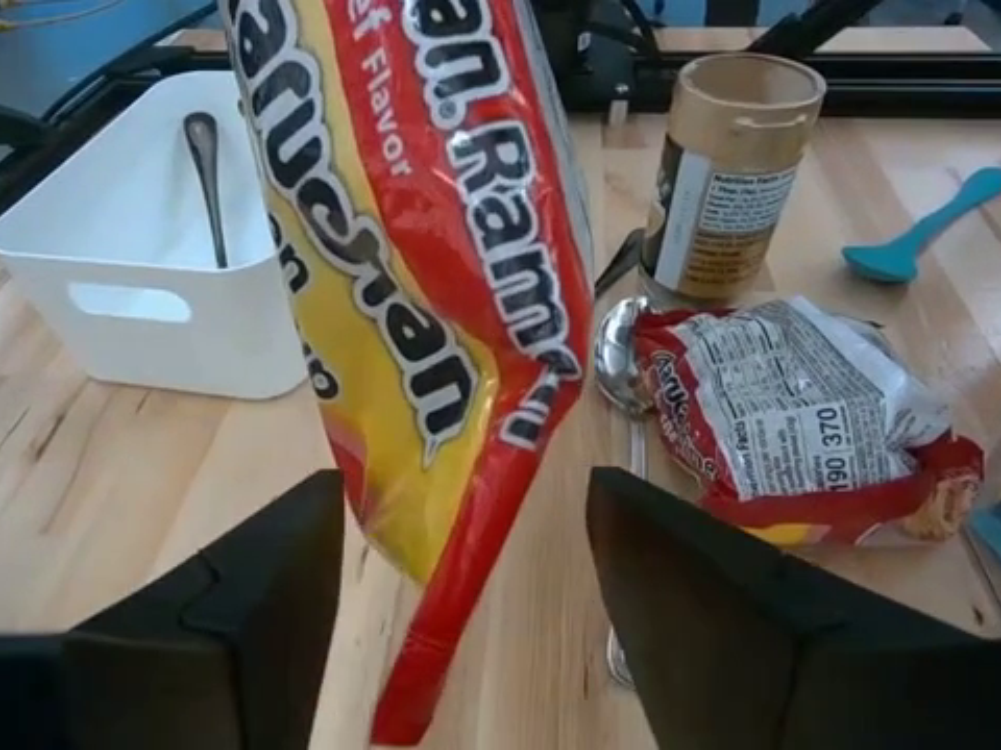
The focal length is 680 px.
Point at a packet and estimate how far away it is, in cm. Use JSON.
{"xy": [426, 207], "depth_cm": 8.6}
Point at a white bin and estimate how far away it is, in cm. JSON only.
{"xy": [176, 323], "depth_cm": 29.0}
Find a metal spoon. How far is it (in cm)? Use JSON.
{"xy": [199, 123], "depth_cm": 41.5}
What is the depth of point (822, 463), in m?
0.21
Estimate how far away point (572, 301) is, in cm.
8.6
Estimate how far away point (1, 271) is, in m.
0.42
